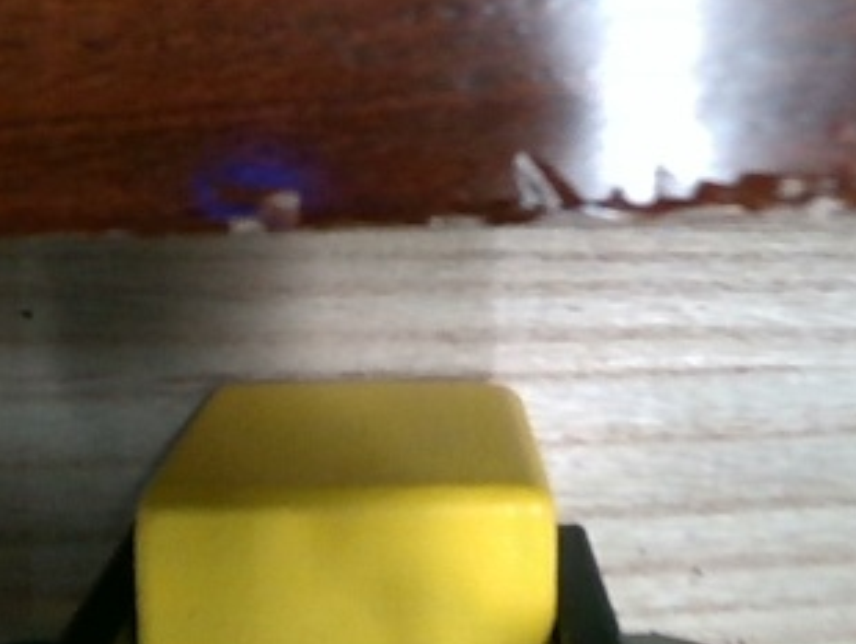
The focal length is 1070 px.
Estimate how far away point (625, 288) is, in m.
0.182
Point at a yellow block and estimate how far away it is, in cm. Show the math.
Location: (349, 576)
Opposite edges: (139, 616), (553, 616)
Span in the image = 553 - 139 = 414 px
Real span ≈ 5.0 cm
Distance from the camera = focal length * real span / span in the image = 1070 * 5.0 / 414 = 12.9 cm
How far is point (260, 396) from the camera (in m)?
0.169
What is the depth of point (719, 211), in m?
0.093
